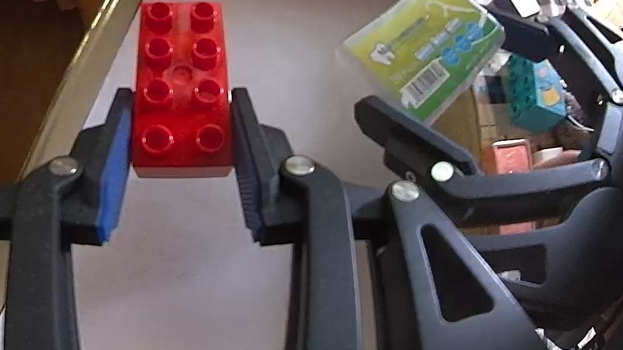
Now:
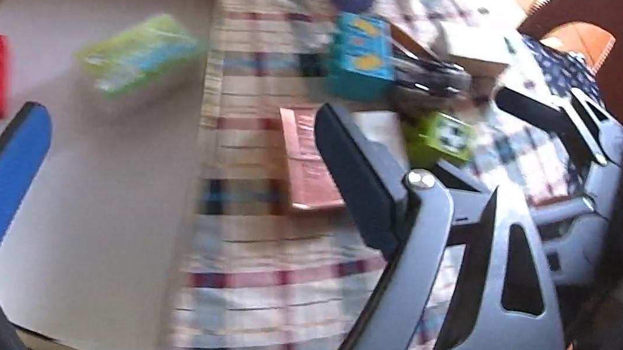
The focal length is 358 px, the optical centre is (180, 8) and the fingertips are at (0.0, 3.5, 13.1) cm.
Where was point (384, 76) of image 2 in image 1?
[560, 111]
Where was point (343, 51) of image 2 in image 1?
[535, 83]
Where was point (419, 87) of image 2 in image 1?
[575, 124]
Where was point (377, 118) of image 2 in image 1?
[552, 154]
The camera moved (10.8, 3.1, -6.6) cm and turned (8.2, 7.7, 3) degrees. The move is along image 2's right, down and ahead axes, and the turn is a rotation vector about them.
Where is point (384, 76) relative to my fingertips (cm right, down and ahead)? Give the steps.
In image 1: (560, 111)
Lens distortion: too large to triangulate
Depth by eye ≈ 22.0 cm
Right of the camera ≈ 14.3 cm
Down from the camera ≈ 4.8 cm
From the fingertips = (right, down, depth) - fingertips = (14.3, 4.8, 22.0) - (0.0, 3.5, 13.1) = (14.3, 1.3, 8.9) cm
Between the fingers? no
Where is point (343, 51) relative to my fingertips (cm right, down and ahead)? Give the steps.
In image 1: (535, 83)
Lens distortion: too large to triangulate
Depth by eye ≈ 23.8 cm
Right of the camera ≈ 11.8 cm
Down from the camera ≈ 3.1 cm
From the fingertips = (right, down, depth) - fingertips = (11.8, 3.1, 23.8) - (0.0, 3.5, 13.1) = (11.8, -0.4, 10.7) cm
Between the fingers? no
